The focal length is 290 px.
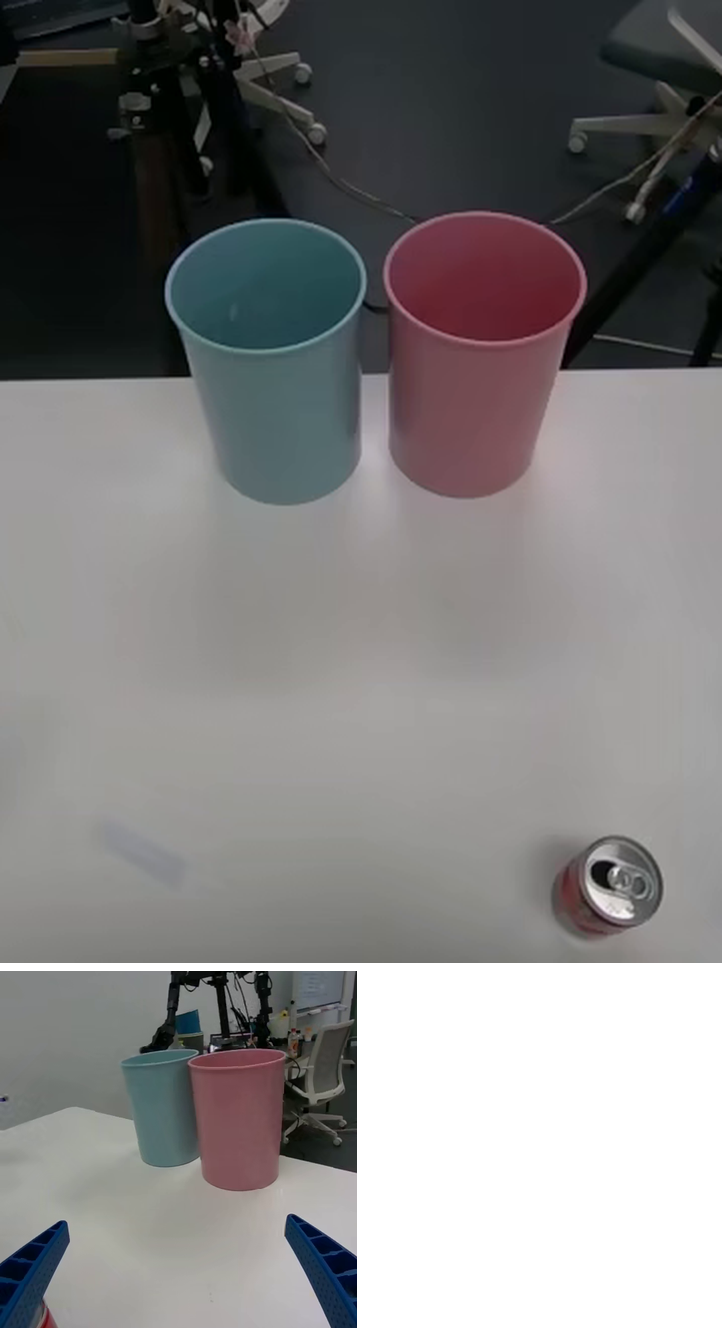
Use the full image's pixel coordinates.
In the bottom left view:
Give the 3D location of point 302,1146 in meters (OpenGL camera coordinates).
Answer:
(1.031, 0.022, -2.435)

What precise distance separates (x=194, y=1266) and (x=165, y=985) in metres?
2.113

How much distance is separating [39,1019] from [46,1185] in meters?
1.219

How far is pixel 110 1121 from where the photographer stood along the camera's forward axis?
3.092 feet

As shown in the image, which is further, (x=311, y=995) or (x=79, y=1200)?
(x=311, y=995)

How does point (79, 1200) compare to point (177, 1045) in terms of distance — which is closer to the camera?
point (79, 1200)

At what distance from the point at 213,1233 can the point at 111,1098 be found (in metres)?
1.623

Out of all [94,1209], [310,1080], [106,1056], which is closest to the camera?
[94,1209]

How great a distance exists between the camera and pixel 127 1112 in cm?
203.6

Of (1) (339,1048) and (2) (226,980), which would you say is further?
(1) (339,1048)

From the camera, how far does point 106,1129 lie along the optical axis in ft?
2.871

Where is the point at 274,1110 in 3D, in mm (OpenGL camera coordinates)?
(153, 63, -469)

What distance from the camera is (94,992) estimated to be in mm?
1655

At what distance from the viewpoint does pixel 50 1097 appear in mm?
1608

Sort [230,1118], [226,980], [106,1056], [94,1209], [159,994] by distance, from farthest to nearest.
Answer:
1. [159,994]
2. [106,1056]
3. [226,980]
4. [94,1209]
5. [230,1118]

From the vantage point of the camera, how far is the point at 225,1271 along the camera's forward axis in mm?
372

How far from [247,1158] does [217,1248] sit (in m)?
0.161

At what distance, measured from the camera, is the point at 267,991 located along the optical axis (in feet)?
3.373

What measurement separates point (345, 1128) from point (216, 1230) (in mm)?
2655

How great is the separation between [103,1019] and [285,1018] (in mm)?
1777

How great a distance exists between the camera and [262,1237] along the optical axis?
1.373ft

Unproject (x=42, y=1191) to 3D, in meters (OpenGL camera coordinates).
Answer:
(-0.278, -0.085, -0.595)

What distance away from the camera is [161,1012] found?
2064 mm
